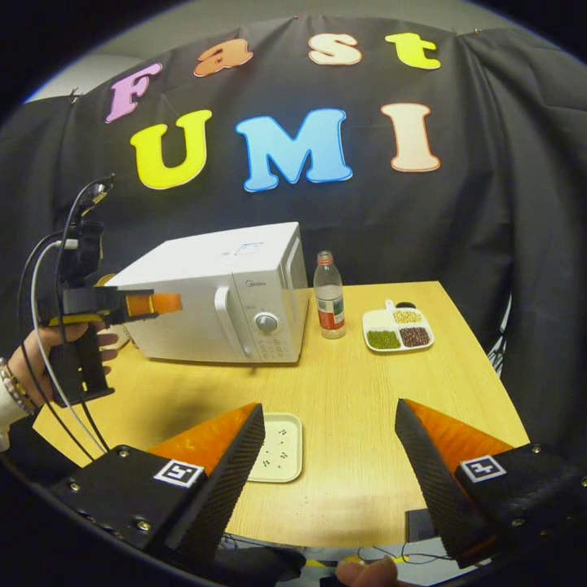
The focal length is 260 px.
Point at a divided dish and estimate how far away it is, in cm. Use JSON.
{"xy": [399, 328], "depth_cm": 57.9}
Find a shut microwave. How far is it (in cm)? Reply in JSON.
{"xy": [219, 293], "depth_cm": 42.2}
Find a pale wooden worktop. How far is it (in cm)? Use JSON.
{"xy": [366, 408], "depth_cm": 41.8}
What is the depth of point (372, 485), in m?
0.281
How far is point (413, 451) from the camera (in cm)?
10.6
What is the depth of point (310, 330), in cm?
63.8
